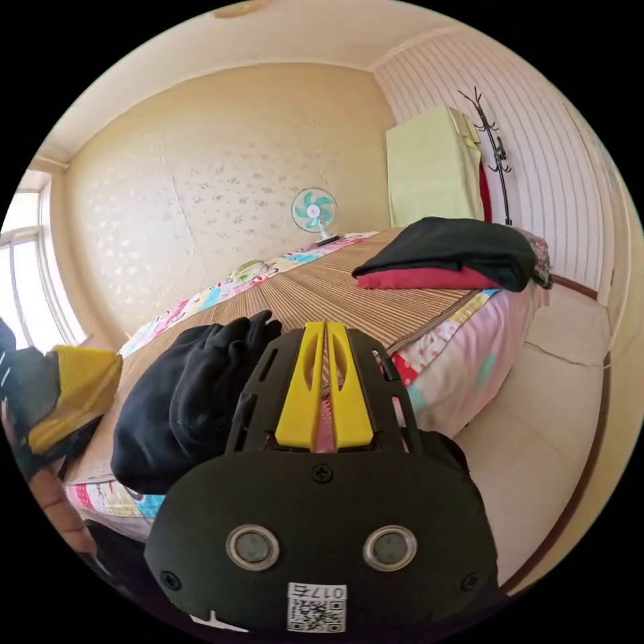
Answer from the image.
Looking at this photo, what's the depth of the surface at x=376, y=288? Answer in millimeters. approx. 529 millimeters
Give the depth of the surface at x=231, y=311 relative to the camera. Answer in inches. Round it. approx. 31 inches
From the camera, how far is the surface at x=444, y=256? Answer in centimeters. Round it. approx. 35 centimeters
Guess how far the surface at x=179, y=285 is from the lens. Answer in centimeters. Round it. approx. 165 centimeters
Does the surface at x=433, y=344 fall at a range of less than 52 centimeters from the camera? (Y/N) Y
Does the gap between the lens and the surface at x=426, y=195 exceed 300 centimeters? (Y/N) N
